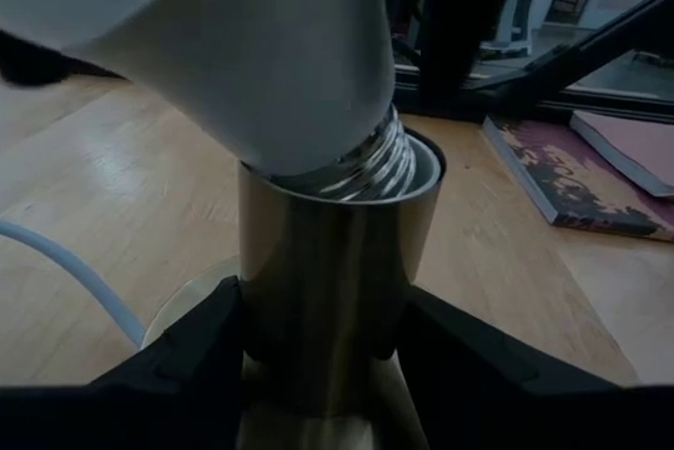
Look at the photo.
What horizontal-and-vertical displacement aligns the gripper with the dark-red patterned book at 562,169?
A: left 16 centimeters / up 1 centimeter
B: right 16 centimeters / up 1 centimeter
B

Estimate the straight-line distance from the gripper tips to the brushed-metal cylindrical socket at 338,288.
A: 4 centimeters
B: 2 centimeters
A

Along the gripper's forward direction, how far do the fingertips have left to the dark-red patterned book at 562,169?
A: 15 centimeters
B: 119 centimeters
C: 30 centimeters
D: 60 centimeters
A

